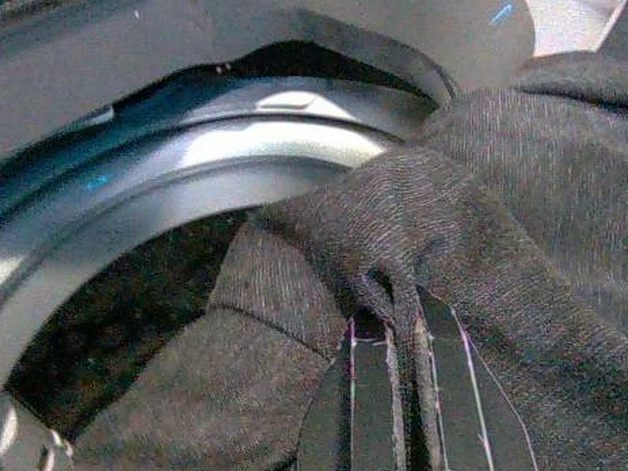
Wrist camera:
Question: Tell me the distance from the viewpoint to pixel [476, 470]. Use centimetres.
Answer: About 6.5 centimeters

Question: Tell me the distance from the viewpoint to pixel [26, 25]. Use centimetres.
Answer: About 31.5 centimeters

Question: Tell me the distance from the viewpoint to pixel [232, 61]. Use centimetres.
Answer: About 41.3 centimeters

